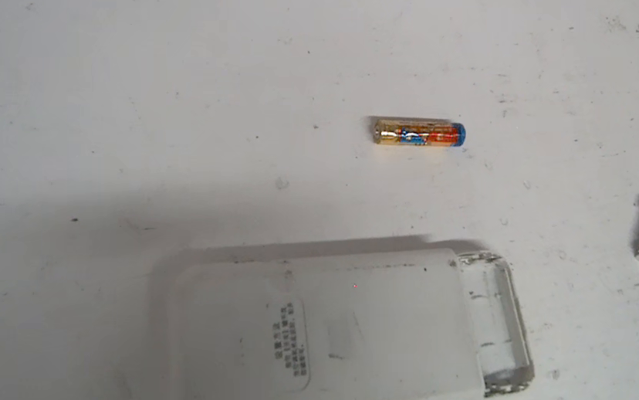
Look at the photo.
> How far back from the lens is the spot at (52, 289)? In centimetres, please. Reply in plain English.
The z-distance from the camera to the spot at (52, 289) is 17.8 cm.
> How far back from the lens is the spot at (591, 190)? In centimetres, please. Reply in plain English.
The z-distance from the camera to the spot at (591, 190) is 25.0 cm.
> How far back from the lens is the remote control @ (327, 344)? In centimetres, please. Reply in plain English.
The z-distance from the camera to the remote control @ (327, 344) is 17.7 cm.
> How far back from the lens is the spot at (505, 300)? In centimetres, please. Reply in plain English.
The z-distance from the camera to the spot at (505, 300) is 21.0 cm.
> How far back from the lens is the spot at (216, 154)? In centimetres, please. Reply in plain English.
The z-distance from the camera to the spot at (216, 154) is 20.7 cm.
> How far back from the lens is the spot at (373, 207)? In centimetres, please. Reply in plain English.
The z-distance from the camera to the spot at (373, 207) is 21.7 cm.
